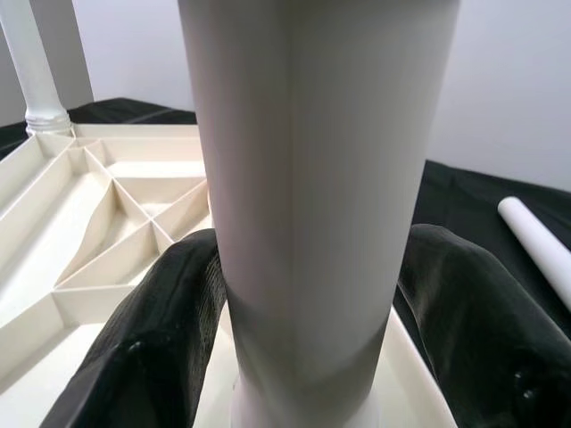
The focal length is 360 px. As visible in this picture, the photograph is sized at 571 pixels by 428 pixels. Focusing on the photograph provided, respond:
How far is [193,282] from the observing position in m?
0.07

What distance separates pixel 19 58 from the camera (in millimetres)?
401

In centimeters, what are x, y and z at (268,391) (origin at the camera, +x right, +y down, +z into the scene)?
(-0.3, 3.9, 7.8)

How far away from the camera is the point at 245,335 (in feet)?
0.25

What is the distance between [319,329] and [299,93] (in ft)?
0.13

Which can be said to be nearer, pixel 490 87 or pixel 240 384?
pixel 240 384

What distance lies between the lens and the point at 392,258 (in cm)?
6.3

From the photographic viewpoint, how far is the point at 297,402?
0.07 m

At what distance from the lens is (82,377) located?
0.06 metres

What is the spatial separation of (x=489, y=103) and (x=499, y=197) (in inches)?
4.56

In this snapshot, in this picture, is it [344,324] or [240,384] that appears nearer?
[344,324]

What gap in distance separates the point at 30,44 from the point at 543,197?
63.3cm

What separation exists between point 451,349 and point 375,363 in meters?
0.02

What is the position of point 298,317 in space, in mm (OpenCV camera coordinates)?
(3, 19, 64)

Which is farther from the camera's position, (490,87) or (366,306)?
(490,87)

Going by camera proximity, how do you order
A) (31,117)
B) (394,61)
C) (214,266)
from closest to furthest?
(394,61), (214,266), (31,117)

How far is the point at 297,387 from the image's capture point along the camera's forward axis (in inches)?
2.89

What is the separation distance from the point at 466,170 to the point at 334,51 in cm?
48.6

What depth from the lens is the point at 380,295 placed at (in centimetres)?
6.6

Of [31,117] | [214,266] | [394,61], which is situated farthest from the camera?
[31,117]

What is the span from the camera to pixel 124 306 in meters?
0.06

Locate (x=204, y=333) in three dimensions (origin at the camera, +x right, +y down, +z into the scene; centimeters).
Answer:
(-1.5, 2.3, 6.8)
